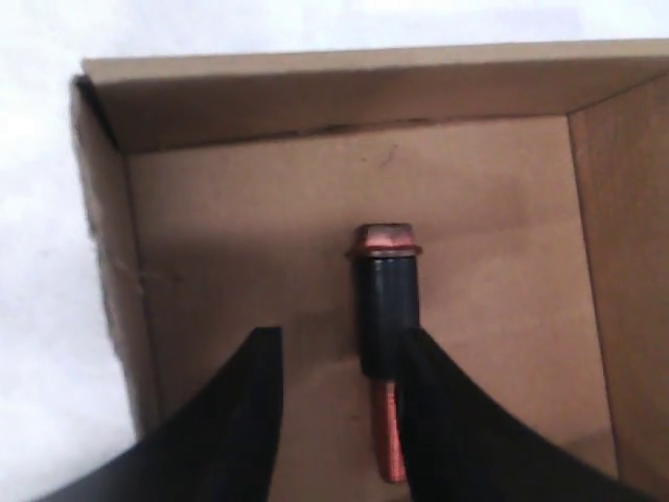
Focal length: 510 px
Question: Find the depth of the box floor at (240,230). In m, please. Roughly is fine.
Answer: 0.16 metres.

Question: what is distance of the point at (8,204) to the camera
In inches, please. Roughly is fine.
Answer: 6 inches.

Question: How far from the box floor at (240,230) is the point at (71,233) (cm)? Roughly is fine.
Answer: 5 centimetres.

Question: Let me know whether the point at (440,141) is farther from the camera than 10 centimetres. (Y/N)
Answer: Y.

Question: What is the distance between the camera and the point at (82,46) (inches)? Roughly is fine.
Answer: 6 inches.

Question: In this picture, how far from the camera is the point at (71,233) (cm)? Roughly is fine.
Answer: 15 centimetres.

